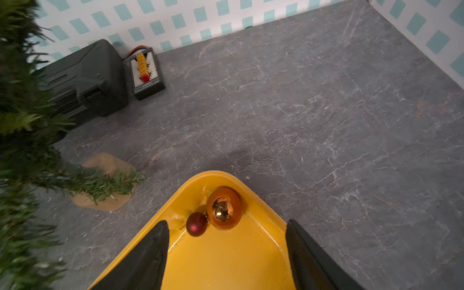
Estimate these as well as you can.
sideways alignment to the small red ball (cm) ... left: 4.2
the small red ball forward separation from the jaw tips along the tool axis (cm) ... 8.3
